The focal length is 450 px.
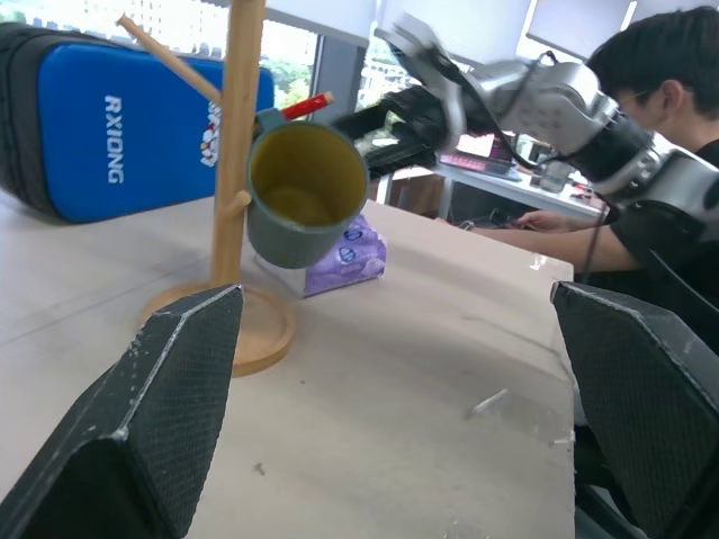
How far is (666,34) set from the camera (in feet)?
2.578

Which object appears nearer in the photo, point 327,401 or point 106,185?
point 327,401

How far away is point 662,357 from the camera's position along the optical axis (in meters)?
0.066

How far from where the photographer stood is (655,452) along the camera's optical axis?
66 mm

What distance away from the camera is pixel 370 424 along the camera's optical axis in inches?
11.77

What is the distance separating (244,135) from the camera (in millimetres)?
282

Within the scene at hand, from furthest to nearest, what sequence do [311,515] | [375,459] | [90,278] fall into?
[90,278] > [375,459] > [311,515]

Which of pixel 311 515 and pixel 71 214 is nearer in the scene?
pixel 311 515

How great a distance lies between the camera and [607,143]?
1.203 ft

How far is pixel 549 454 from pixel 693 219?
231mm

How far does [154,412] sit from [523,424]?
321 mm

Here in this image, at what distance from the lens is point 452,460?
0.284m

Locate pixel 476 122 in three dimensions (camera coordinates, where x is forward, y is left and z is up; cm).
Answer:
(36.9, -9.8, 12.3)

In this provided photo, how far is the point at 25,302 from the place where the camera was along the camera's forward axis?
0.343 m

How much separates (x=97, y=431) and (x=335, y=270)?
0.389 metres

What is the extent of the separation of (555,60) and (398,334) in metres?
0.272

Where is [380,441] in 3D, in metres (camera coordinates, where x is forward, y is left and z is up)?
(0.287, -0.014, -0.112)

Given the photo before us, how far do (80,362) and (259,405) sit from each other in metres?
0.124

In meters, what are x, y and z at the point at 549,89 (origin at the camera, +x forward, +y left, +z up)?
(0.357, -0.154, 0.146)

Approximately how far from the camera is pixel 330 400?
314 millimetres

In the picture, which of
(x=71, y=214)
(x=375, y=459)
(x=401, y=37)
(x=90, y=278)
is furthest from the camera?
(x=71, y=214)

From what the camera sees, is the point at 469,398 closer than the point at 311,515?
No

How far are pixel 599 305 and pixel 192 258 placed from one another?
441 millimetres
